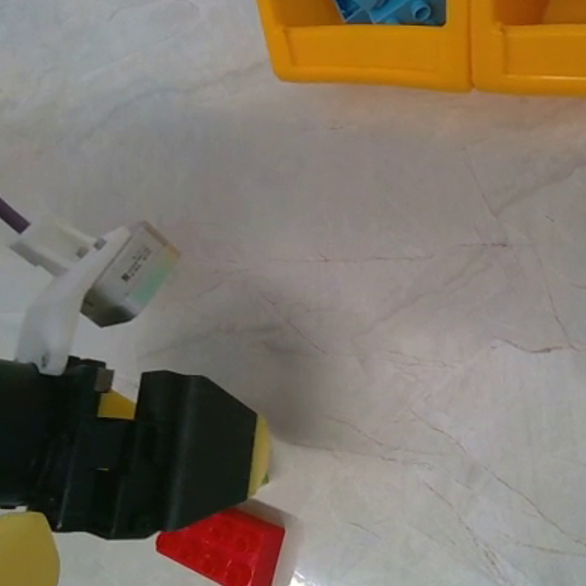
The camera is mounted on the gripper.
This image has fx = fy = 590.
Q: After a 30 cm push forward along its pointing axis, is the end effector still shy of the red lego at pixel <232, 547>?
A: no
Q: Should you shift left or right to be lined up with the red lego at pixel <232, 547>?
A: left
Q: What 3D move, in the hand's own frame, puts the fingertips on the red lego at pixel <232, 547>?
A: left by 5.3 cm, down by 15.5 cm, forward by 14.0 cm
